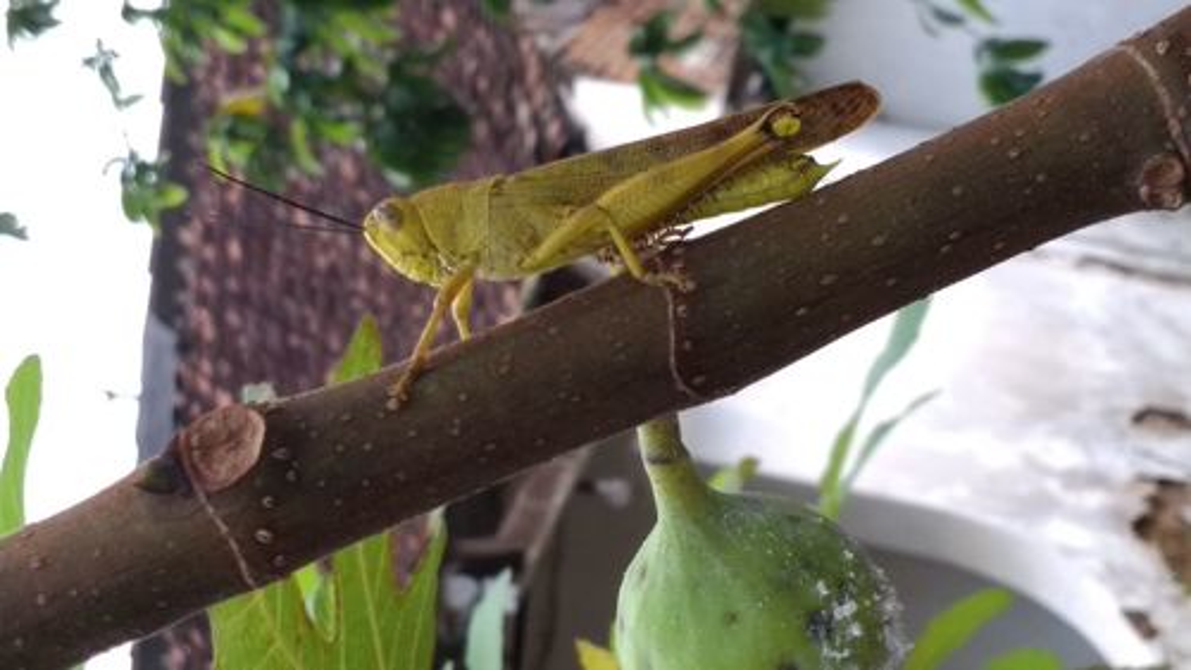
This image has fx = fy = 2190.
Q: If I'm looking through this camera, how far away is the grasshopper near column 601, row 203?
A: Around 25.7 centimeters.
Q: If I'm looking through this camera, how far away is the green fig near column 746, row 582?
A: Around 27.5 centimeters.
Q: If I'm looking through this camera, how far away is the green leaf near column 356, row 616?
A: Around 29.2 centimeters.
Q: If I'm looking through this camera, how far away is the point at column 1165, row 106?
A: Around 22.1 centimeters.
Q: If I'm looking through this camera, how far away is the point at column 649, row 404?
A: Around 22.9 centimeters.
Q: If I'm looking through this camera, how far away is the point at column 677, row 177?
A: Around 25.6 centimeters.
